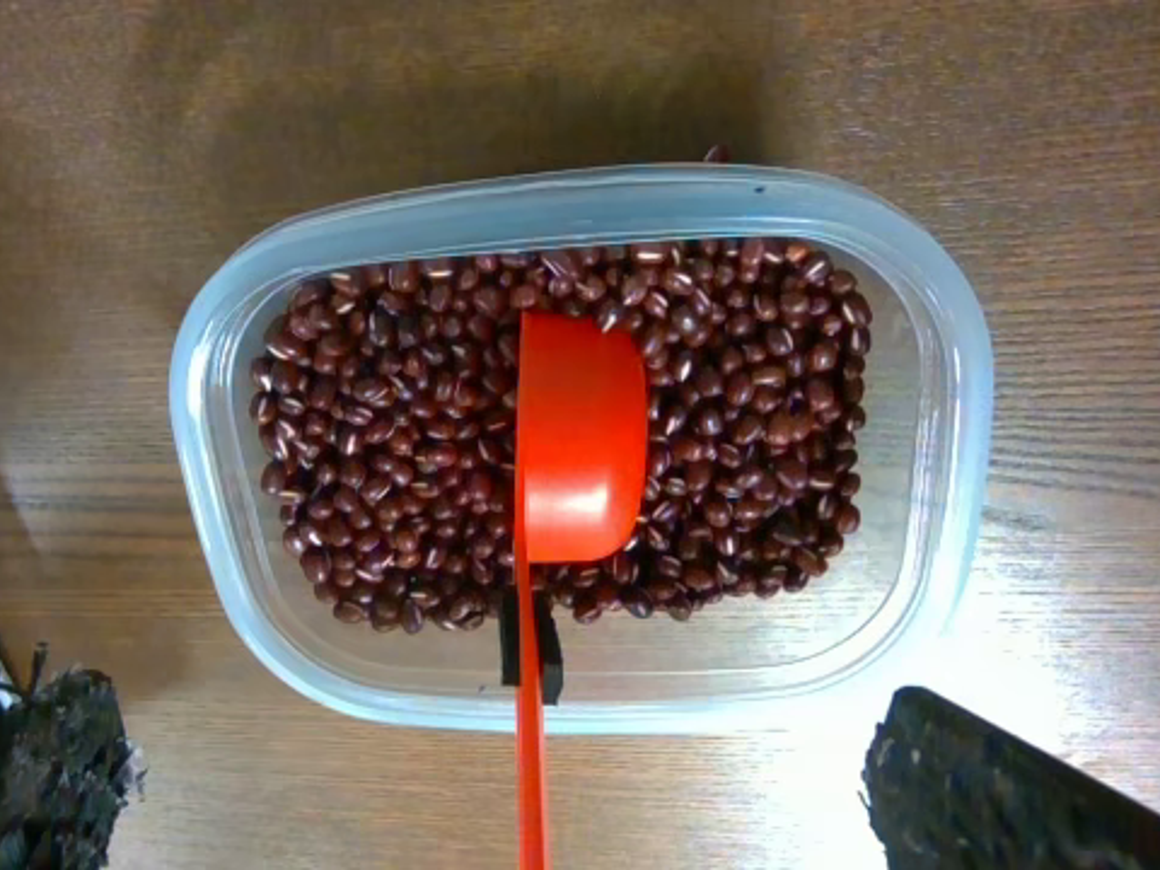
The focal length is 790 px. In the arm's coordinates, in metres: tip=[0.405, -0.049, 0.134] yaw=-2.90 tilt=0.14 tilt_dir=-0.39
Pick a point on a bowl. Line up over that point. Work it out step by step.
Bowl: at (716, 675)
Where the gripper would land: (549, 476)
Gap right in the picture ≈ 0.039 m
Gap up in the picture ≈ -0.047 m
Picture right, in the arm's axes = (cos(yaw), sin(yaw)) = (cos(-2.90), sin(-2.90)) = (-0.971, -0.239)
Picture up, in the arm's axes = (-sin(yaw), cos(yaw)) = (0.239, -0.971)
Move = gap right * picture right + gap up * picture up = 0.039 * (-0.971, -0.239) + (-0.047) * (0.239, -0.971) = (-0.049, 0.036) m
Target = tip + move = (0.405, -0.049) + (-0.049, 0.036) = (0.356, -0.013) m
Distance to move = sqrt((-0.049)^2 + 0.036^2) = 0.061 m
Lined up to begin with (within 0.02 m)? 0.061 >= 0.02, so no
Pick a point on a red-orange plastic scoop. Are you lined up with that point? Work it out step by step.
Red-orange plastic scoop: at (581, 414)
Where the gripper would land: (549, 476)
Gap right in the picture ≈ 0.006 m
Gap up in the picture ≈ 0.013 m
Picture right, in the arm's axes = (cos(yaw), sin(yaw)) = (cos(-2.90), sin(-2.90)) = (-0.971, -0.239)
Picture up, in the arm's axes = (-sin(yaw), cos(yaw)) = (0.239, -0.971)
Move = gap right * picture right + gap up * picture up = 0.006 * (-0.971, -0.239) + 0.013 * (0.239, -0.971) = (-0.003, -0.014) m
Target = tip + move = (0.405, -0.049) + (-0.003, -0.014) = (0.402, -0.063) m
Distance to move = sqrt((-0.003)^2 + (-0.014)^2) = 0.014 m
Lined up (within 0.02 m)? 0.014 < 0.02, so yes
